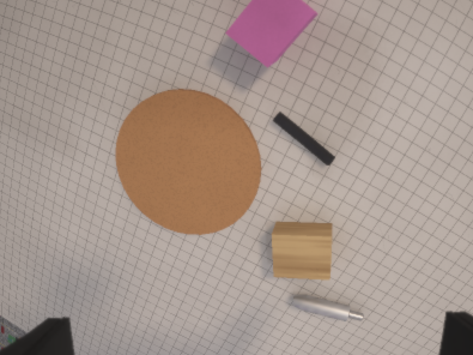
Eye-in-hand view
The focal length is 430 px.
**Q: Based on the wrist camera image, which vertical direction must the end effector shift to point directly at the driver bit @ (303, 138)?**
up

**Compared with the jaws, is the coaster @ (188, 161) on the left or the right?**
left

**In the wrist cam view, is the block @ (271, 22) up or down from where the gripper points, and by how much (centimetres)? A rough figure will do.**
11 up

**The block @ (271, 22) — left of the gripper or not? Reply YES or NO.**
NO

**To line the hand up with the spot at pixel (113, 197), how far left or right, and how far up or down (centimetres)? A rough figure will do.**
9 to the left / 2 up

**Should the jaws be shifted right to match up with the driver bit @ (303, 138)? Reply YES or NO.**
YES

